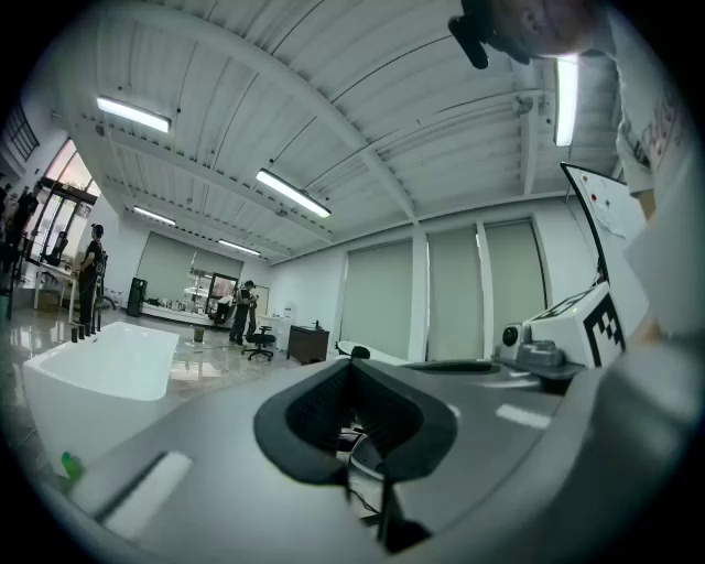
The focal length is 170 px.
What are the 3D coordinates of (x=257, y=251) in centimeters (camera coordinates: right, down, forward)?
(-255.7, -84.7, 419.3)

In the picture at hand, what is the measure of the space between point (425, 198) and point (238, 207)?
3.309 metres

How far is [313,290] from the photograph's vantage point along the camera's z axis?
3.894m

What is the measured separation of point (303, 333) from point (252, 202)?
245.3cm

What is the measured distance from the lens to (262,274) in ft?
17.505

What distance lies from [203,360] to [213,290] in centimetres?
358.6

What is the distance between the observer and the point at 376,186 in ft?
6.773

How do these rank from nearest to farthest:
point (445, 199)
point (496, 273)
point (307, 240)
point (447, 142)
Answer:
point (447, 142) → point (496, 273) → point (445, 199) → point (307, 240)

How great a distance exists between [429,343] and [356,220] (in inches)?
93.13

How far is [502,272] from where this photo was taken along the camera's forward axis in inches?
67.62

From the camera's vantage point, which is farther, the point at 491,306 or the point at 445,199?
the point at 445,199

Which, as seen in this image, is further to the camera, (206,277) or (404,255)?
(206,277)

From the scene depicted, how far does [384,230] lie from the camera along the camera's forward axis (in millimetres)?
2969

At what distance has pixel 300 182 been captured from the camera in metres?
2.083

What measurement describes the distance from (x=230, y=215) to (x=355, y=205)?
2.687 meters

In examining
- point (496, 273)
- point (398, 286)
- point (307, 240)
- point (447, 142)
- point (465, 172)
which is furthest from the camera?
point (307, 240)

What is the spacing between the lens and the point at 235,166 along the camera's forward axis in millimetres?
1747

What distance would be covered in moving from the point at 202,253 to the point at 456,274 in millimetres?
6595

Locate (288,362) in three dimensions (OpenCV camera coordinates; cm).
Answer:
(-117.5, 153.7, 286.4)

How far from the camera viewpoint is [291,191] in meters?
1.848

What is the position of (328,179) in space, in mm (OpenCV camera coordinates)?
(-284, -1394, 2012)

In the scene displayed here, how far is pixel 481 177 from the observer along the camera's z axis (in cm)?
152.7

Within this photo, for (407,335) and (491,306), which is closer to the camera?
(491,306)
